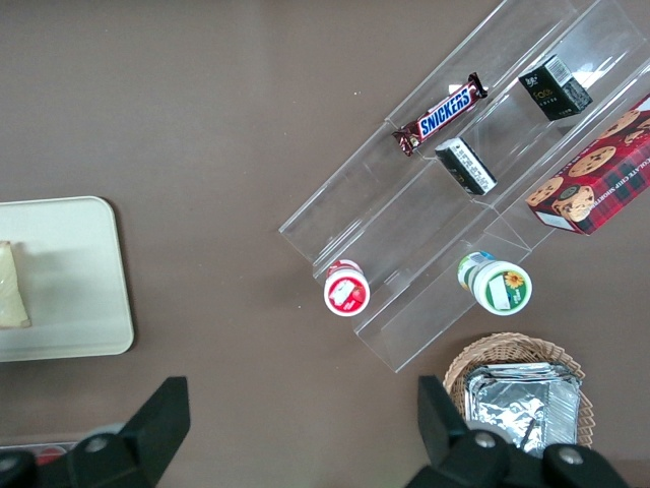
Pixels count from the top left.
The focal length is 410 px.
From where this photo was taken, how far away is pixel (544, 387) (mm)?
The depth of pixel (544, 387) is 593 mm.
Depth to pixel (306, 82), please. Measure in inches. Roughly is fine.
The z-distance from the camera to pixel (306, 82) is 23 in.
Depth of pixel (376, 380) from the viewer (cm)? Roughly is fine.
Pixel (376, 380) lies at roughly 66 cm from the camera.
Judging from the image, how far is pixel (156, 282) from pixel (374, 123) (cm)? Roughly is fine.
The real-world distance between pixel (156, 282) and pixel (374, 123) is approximately 42 cm.
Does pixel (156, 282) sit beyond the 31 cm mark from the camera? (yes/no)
Yes
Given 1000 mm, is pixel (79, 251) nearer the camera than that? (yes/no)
Yes
